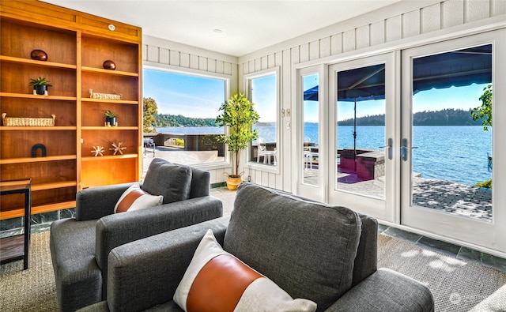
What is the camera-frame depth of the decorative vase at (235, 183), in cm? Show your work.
Opposite edges: (226, 182), (241, 182)
Real span across the view ≈ 29.6 cm
Apparent span = 241 - 226 = 15 px
Focal length ≈ 270 px
Distance = focal length * real span / apparent span = 270 * 29.6 / 15 = 532.8 cm
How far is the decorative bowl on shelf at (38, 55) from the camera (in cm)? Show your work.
Opposite edges: (30, 53), (48, 56)
Real span across the view ≈ 21.9 cm
Apparent span = sqrt((48 - 30)^2 + (56 - 53)^2) = 18 px
Distance = focal length * real span / apparent span = 270 * 21.9 / 18 = 328.5 cm
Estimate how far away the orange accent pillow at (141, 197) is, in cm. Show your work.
Opposite edges: (115, 205), (163, 196)
Real span across the view ≈ 38.1 cm
Apparent span = sqrt((163 - 115)^2 + (205 - 196)^2) = 49 px
Distance = focal length * real span / apparent span = 270 * 38.1 / 49 = 209.9 cm
